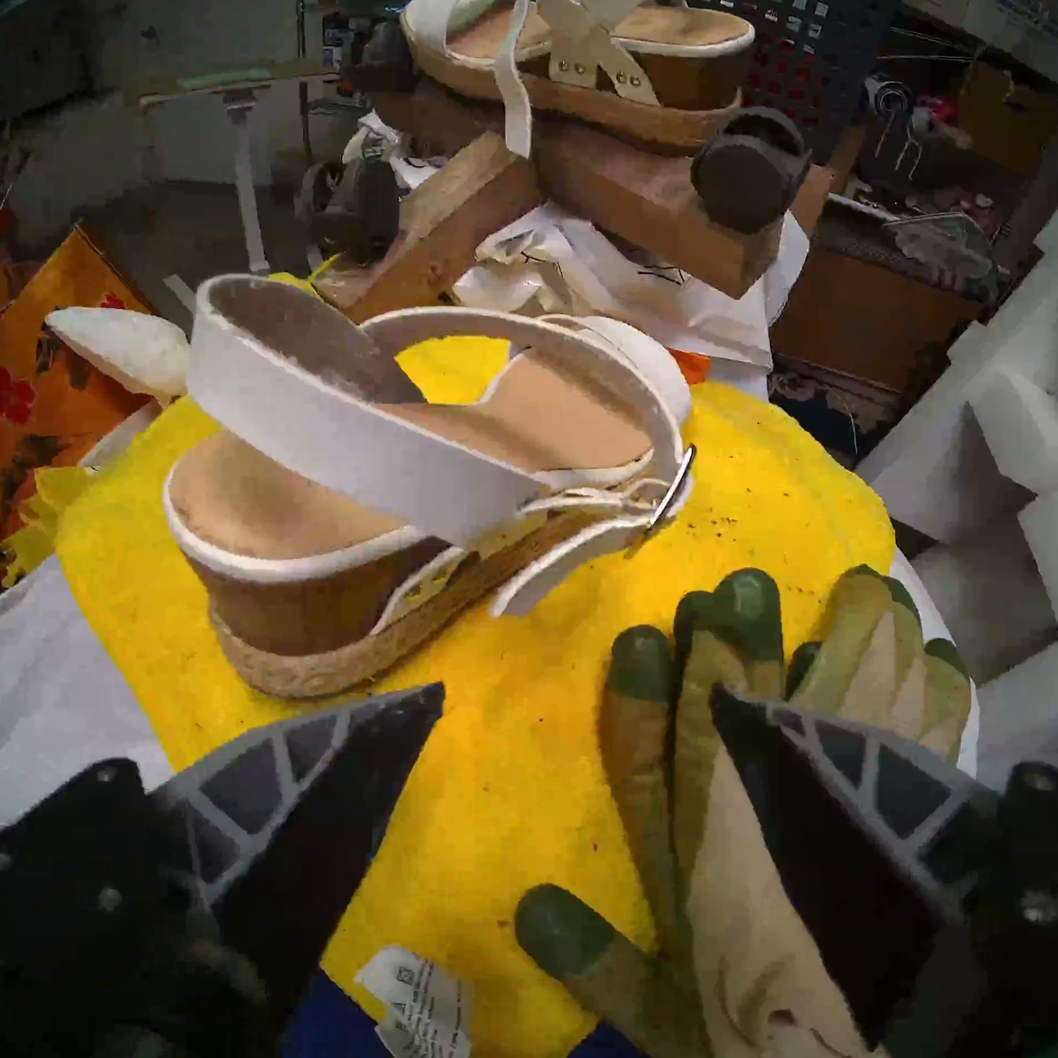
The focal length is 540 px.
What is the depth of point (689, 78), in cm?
23.1
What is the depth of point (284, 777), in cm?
7.3
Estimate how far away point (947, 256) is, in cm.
135.1
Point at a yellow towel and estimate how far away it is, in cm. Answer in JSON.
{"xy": [503, 810], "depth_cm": 16.5}
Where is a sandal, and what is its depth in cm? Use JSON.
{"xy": [324, 577], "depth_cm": 11.6}
